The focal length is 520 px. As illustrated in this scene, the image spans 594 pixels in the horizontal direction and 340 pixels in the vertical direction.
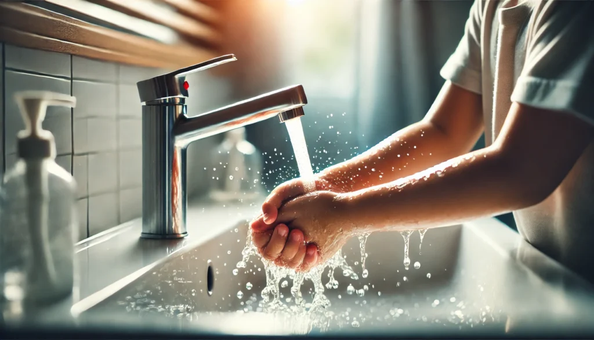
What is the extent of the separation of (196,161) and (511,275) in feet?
2.29

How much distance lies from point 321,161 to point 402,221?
53 cm

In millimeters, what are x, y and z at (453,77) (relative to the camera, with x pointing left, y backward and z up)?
(-241, -798, 143)

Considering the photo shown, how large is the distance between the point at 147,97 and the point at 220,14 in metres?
0.40

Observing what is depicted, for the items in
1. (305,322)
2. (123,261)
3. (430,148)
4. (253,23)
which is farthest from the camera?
(253,23)

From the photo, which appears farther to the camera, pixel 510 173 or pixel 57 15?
pixel 57 15

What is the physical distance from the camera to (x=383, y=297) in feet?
2.56

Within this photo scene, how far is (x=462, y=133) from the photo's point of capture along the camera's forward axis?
810mm

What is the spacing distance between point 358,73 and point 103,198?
546 mm

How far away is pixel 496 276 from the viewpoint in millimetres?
636

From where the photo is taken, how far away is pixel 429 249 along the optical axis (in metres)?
0.86

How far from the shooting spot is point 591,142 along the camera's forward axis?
55 cm

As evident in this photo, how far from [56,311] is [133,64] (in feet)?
1.64

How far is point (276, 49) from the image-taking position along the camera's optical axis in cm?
104

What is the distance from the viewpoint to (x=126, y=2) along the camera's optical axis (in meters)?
0.81

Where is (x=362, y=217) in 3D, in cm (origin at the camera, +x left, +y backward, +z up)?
(-7, -52, -5)

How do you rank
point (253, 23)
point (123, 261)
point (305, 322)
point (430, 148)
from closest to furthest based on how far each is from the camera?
point (305, 322)
point (123, 261)
point (430, 148)
point (253, 23)

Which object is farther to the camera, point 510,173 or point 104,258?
point 104,258

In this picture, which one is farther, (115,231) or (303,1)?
(303,1)

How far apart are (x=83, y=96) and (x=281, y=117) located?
32 centimetres

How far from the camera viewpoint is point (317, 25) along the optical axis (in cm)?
104

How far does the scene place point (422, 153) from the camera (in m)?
0.77

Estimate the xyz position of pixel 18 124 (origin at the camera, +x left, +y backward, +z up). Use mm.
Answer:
(326, -607, 54)
